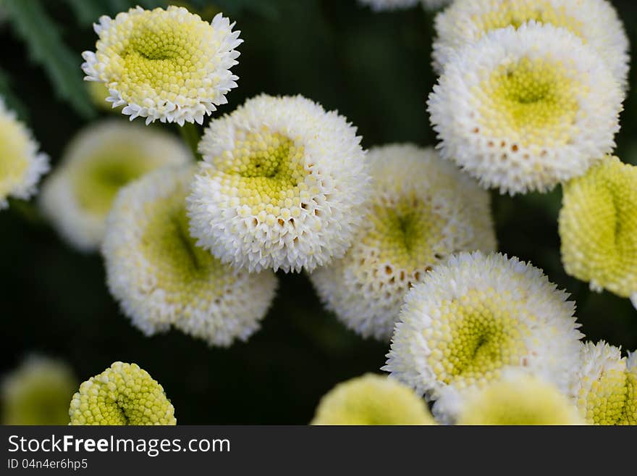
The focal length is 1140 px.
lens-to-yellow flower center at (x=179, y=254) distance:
111 millimetres.
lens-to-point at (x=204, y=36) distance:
99 millimetres.
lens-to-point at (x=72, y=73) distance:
126 millimetres.
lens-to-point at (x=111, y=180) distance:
144 millimetres.
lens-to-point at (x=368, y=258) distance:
105 millimetres.
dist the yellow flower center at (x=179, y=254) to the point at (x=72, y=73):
29 millimetres.
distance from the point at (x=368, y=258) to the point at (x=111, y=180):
50 millimetres.
